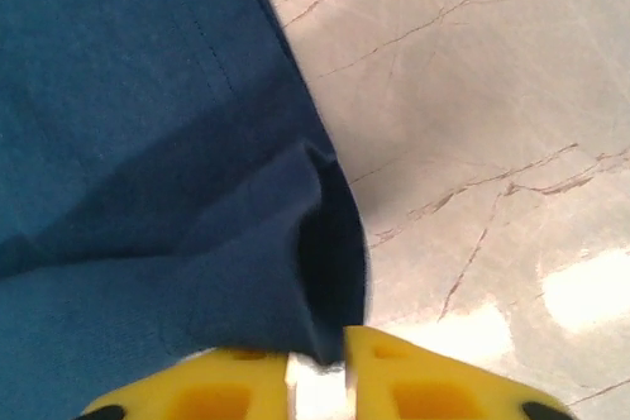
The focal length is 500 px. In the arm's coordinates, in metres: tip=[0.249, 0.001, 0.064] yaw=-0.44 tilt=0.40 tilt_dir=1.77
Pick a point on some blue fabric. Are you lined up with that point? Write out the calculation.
Blue fabric: pixel (133, 204)
Going straight down, the gripper lands at: (361, 263)
Offset right in the image: about -0.076 m
Offset up in the image: about 0.013 m
Image right, in the arm's axes = (cos(yaw), sin(yaw)) = (cos(-0.44), sin(-0.44)) = (0.905, -0.426)
Image up, in the arm's axes = (-sin(yaw), cos(yaw)) = (0.426, 0.905)
Move = offset right * image right + offset up * image up = -0.076 * (0.905, -0.426) + 0.013 * (0.426, 0.905) = (-0.063, 0.044) m
New position = tip + move = (0.249, 0.001) + (-0.063, 0.044) = (0.186, 0.045) m
Length of the move = sqrt((-0.063)^2 + 0.044^2) = 0.077 m
Lined up (within 0.02 m)? 0.077 >= 0.02, so no
